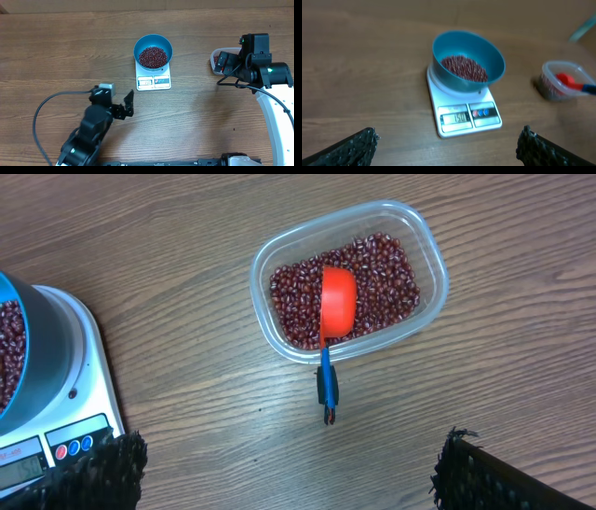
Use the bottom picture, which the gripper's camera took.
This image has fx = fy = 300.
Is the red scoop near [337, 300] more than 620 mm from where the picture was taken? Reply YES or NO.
NO

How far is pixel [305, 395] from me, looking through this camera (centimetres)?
31 cm.

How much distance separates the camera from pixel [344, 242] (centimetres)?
Roughly 29 cm.

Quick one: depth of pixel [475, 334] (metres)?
Somewhere near 0.31 m.

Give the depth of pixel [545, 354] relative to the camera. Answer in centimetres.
30 cm from the camera.

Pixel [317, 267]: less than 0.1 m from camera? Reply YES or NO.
NO

